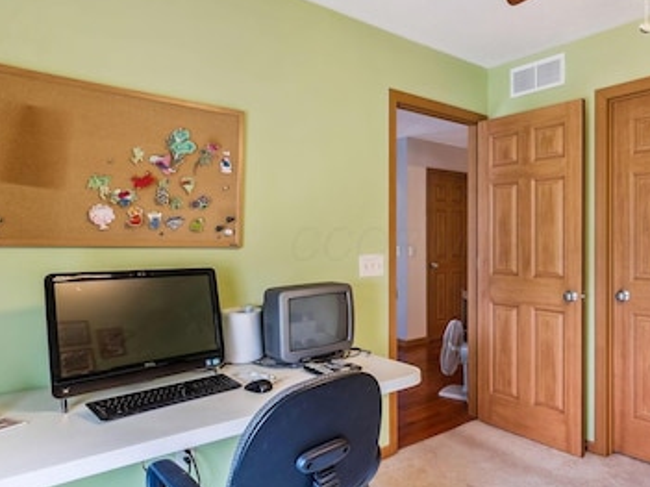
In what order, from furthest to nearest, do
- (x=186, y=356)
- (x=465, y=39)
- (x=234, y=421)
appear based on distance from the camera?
(x=465, y=39), (x=186, y=356), (x=234, y=421)

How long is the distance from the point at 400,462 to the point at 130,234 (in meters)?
1.84

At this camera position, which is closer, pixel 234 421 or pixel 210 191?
pixel 234 421

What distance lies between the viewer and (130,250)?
2.09 metres

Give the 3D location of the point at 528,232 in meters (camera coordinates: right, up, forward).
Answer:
(1.29, 0.07, 2.88)

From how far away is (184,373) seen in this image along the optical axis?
204cm

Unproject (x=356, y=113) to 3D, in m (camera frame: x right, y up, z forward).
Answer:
(0.19, 0.71, 2.68)

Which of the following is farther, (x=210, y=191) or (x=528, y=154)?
(x=528, y=154)

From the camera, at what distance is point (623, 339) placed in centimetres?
257

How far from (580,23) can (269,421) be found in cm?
268

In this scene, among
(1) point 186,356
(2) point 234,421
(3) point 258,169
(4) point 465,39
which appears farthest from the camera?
(4) point 465,39

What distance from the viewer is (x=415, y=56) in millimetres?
2917

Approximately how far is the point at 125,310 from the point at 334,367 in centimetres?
84

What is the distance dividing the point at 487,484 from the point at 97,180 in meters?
2.27

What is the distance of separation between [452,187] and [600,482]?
412 cm

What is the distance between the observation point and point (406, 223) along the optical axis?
17.9 feet

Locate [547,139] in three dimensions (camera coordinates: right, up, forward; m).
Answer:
(1.36, 0.63, 2.78)

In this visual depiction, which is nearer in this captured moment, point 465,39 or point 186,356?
point 186,356

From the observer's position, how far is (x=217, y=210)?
2.26 metres

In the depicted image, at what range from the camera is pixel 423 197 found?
560 cm

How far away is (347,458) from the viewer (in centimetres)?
124

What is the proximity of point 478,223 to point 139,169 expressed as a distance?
6.93 feet

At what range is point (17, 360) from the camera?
6.28ft
